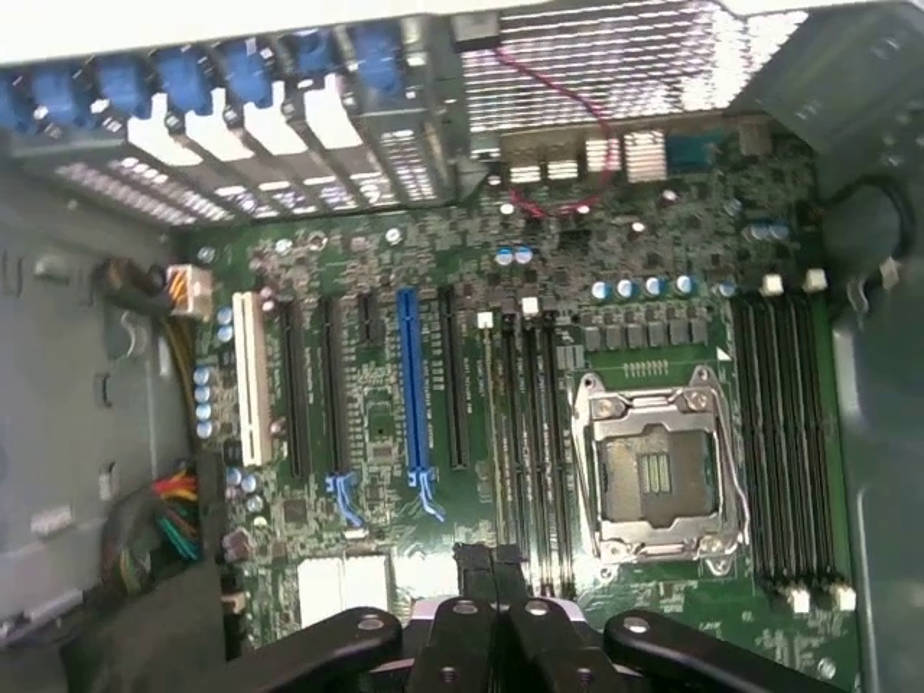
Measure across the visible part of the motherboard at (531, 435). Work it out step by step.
Actual span ≈ 30.6 cm
Endpoints: (227, 463), (837, 407)
Span in pixels = √((837 − 227)² + (463 − 407)²) = 613 px
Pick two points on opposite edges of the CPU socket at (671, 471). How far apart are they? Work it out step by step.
Actual span ≈ 7.4 cm
Endpoints: (583, 483), (734, 463)
Span in pixels = √((734 − 583)² + (483 − 463)²) = 152 px
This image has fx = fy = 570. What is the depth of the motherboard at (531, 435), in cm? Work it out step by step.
Depth = focal length × actual span / span in pixels = 570 × 30.6 / 613 = 28.5 cm
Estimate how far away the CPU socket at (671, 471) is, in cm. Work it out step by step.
Depth = focal length × actual span / span in pixels = 570 × 7.4 / 152 = 27.8 cm
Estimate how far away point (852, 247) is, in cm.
25.7
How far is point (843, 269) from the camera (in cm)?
26.4
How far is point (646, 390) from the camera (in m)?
0.279
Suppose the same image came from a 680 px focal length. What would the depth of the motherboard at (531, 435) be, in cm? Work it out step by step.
Depth = focal length × actual span / span in pixels = 680 × 30.6 / 613 = 33.9 cm
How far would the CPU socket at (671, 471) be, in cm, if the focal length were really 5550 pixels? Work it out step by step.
Depth = focal length × actual span / span in pixels = 5550 × 7.4 / 152 = 270.2 cm
